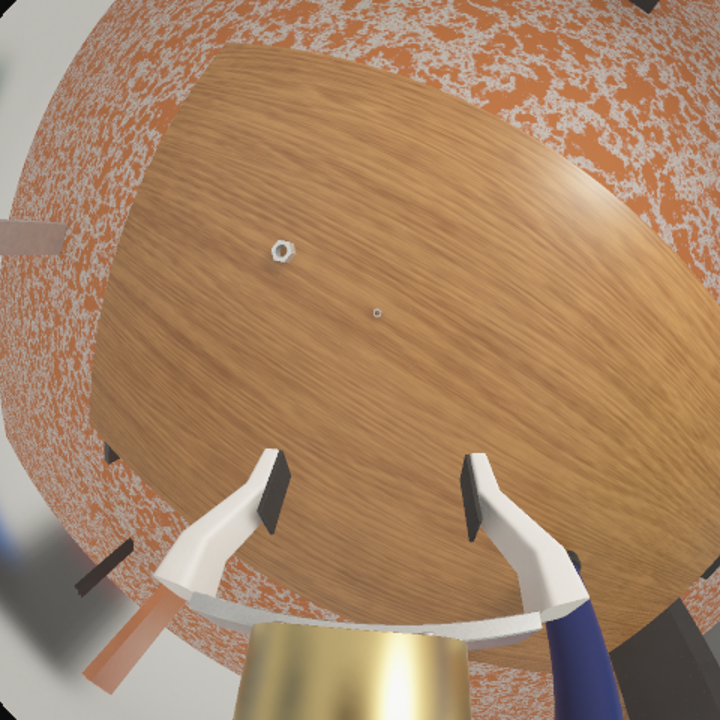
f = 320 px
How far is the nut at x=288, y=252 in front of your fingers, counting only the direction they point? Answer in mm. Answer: 291
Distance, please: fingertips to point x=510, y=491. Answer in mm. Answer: 353
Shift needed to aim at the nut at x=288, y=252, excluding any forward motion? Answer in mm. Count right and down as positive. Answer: (-123, -29)
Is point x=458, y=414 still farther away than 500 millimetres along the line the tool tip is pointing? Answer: no
